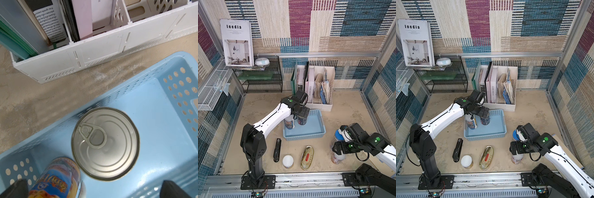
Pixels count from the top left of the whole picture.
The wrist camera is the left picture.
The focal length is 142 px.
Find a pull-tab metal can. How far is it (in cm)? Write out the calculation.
Position in the image: (104, 142)
Edge pixels: (71, 140), (139, 147)
Size in the image = sqrt((139 - 71)^2 + (147 - 140)^2) = 68 px
True size: about 7.2 cm
Distance from the camera = focal length * true size / size in the image = 142 * 7.2 / 68 = 15.0 cm
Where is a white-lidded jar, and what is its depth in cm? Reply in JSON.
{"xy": [57, 181], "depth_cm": 17.1}
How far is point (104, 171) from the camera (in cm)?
14.7
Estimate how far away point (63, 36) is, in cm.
26.2
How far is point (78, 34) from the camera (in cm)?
18.3
